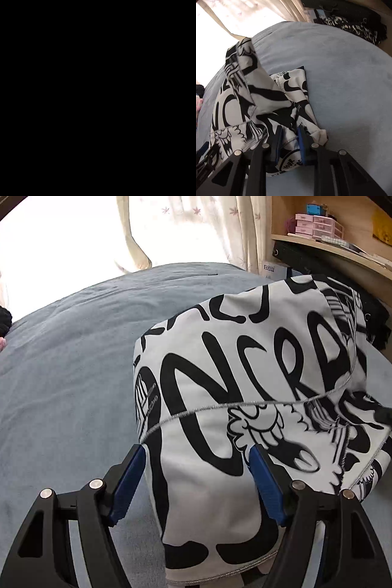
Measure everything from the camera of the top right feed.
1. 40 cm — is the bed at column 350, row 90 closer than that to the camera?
yes
